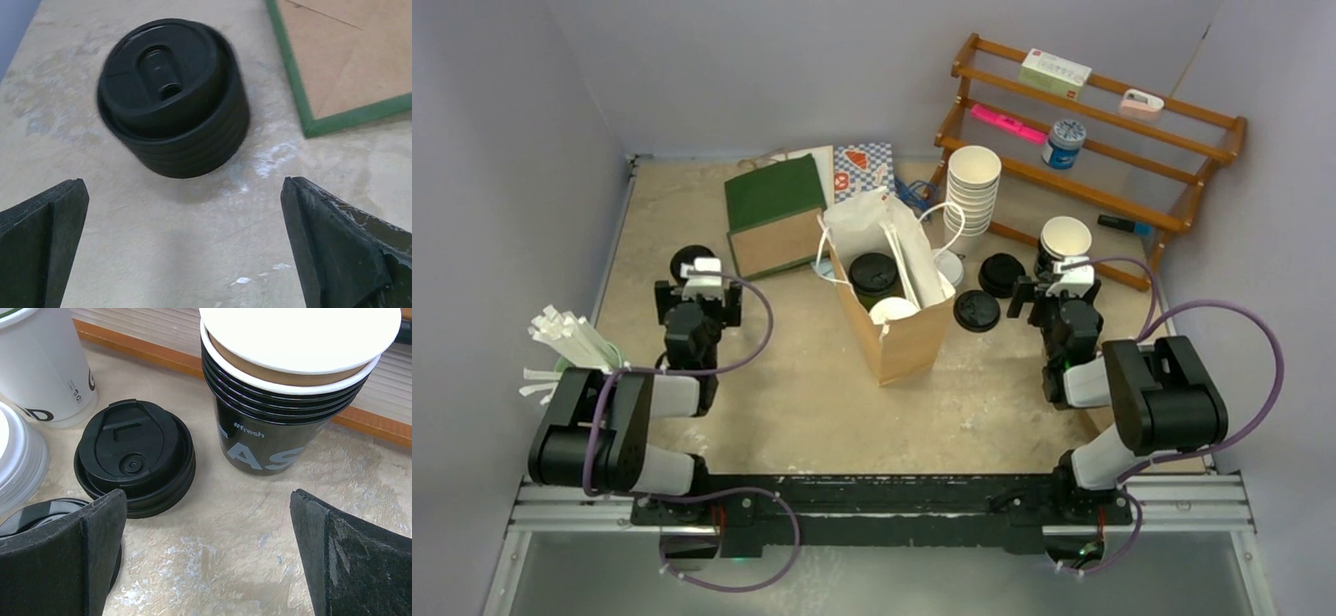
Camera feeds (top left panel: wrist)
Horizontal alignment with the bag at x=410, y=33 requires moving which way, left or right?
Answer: right
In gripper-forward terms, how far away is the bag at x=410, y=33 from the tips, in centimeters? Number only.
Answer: 10.1
